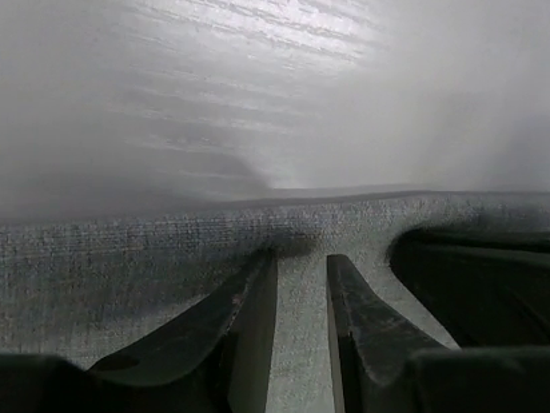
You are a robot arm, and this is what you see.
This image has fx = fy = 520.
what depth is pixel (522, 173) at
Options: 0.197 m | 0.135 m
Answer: 0.197 m
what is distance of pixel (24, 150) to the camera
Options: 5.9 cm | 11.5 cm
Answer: 11.5 cm
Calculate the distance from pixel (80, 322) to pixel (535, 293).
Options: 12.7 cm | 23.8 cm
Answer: 12.7 cm
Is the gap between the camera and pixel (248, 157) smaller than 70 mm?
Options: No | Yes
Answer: No
